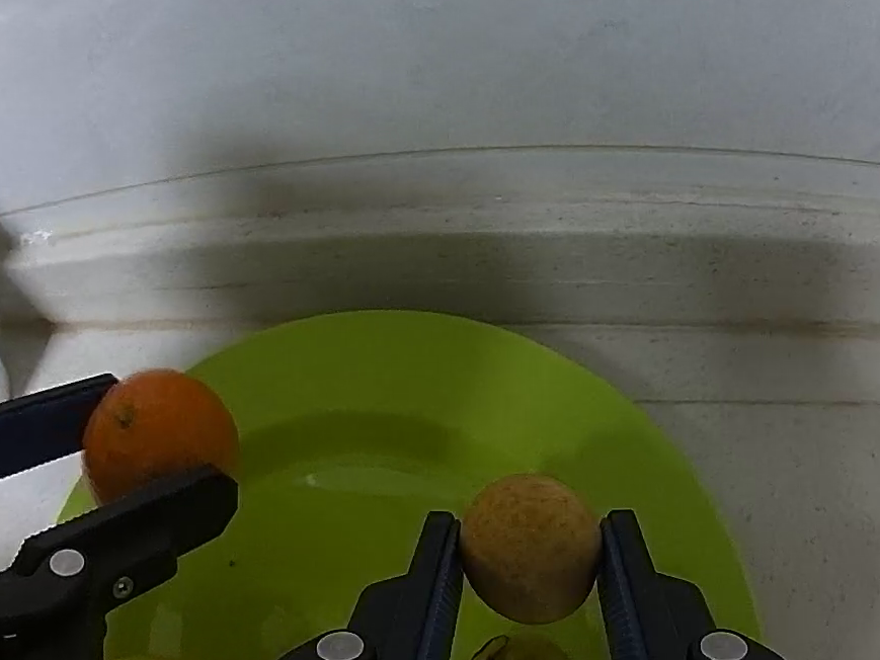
**Imagine looking back at the camera from the far side of the scene. Would the small orange at pixel 157,425 be on your right or left compared to the small brown fruit at pixel 529,540? Format: JSON**
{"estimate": "right"}

**Which direction word would guide someone correctly about where the small orange at pixel 157,425 is relative to the small brown fruit at pixel 529,540, left or right? Format: JSON**
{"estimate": "left"}

**If a horizontal line sweeps down the photo from its top edge, which would it touch first, the small brown fruit at pixel 529,540 or the small orange at pixel 157,425? Format: JSON**
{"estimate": "the small orange"}

